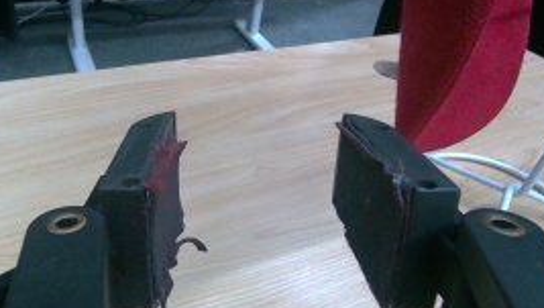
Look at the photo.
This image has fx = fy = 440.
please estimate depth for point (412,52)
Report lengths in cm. I'd say 13.2 centimetres.
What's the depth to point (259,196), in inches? 12.9 inches, roughly.
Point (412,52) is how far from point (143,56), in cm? About 165.3 centimetres, straight-line.
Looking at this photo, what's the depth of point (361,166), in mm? It's 94 millimetres away.
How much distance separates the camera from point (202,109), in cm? I'd say 40.5 centimetres.
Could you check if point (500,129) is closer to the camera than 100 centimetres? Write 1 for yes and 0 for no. 1
